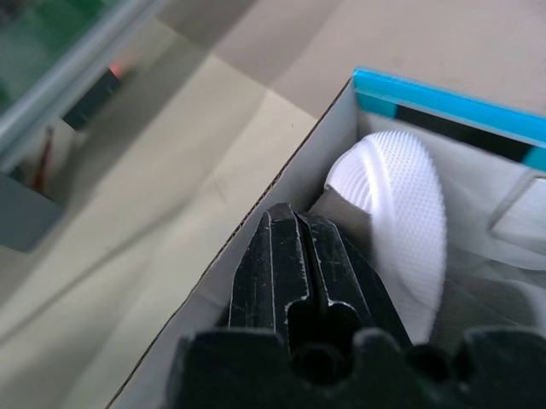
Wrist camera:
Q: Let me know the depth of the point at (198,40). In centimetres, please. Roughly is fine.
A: About 30 centimetres.
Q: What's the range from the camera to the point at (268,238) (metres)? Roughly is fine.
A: About 0.08 metres.
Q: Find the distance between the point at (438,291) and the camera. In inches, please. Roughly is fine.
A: About 4 inches.
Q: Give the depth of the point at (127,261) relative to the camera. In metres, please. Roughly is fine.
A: About 0.21 metres.
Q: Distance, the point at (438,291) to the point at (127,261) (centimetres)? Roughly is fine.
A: About 18 centimetres.
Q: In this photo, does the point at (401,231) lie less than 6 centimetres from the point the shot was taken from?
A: No.
